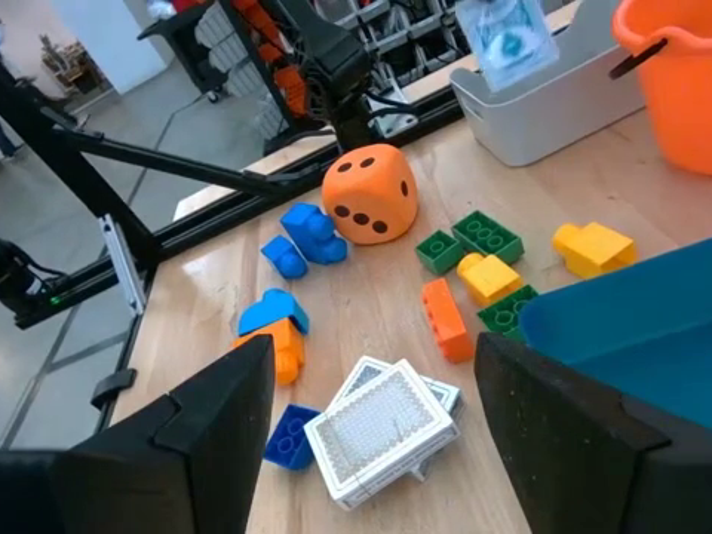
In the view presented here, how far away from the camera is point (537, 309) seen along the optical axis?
12.18 inches

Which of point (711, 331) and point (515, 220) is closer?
point (711, 331)

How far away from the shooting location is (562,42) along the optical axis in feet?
1.897

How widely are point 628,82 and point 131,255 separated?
2.159 feet

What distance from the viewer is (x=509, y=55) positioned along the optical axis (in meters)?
0.461

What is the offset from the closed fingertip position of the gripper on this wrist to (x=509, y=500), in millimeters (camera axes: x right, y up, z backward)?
(89, -122, -183)

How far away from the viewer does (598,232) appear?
14.68 inches

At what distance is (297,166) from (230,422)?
0.663m

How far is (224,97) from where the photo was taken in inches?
167.48

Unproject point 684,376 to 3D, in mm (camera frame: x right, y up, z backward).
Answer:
(202, -67, -305)

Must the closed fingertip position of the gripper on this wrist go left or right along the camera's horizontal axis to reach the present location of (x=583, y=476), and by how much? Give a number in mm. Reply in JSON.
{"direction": "right", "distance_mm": 29}

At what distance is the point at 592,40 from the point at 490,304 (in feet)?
1.296

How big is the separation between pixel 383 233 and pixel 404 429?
0.244m

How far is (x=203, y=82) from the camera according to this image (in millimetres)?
4146

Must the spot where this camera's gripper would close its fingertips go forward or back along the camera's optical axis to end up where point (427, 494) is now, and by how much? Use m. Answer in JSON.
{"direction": "forward", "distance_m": 0.206}

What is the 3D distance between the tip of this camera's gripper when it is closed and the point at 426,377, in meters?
0.285

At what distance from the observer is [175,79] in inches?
195.51

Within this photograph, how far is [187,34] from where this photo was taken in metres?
3.884

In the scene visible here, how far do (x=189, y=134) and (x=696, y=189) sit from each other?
4029 mm

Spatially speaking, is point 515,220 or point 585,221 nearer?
point 585,221

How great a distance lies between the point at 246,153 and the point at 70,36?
10.291 feet

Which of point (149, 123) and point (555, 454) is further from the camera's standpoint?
point (149, 123)

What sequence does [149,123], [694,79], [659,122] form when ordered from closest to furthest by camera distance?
[694,79] < [659,122] < [149,123]

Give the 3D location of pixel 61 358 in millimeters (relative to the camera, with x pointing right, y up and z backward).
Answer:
(-1505, -466, -2334)

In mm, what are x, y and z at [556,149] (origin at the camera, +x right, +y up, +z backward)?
(209, 123, -512)

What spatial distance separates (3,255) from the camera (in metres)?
0.700

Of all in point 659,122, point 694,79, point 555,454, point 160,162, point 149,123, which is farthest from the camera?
point 149,123
